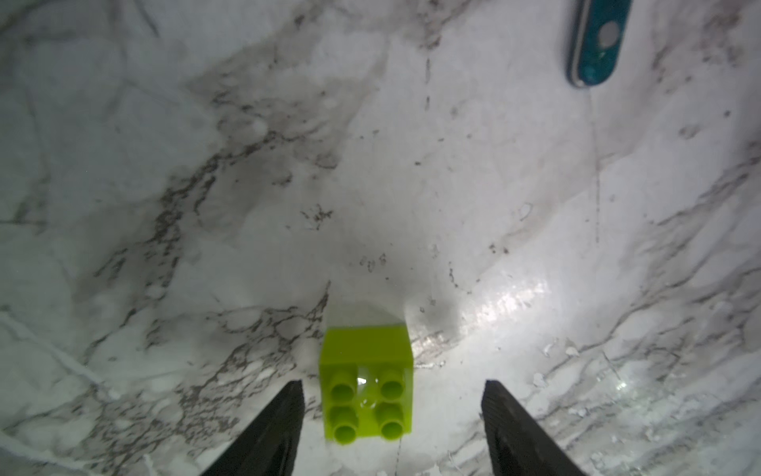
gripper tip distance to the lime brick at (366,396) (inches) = 0.6
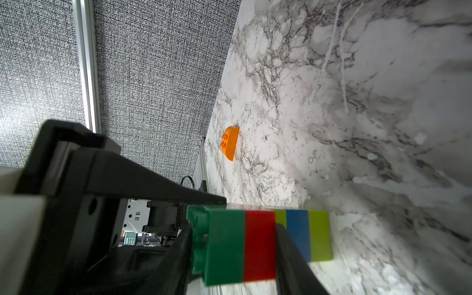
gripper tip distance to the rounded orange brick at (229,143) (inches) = 8.9
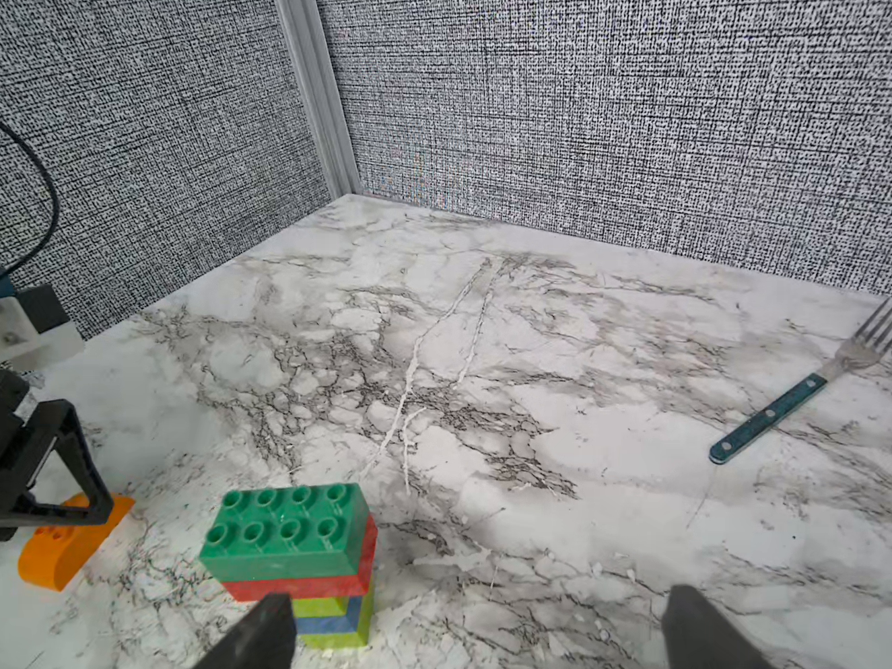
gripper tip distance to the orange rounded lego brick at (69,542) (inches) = 13.4
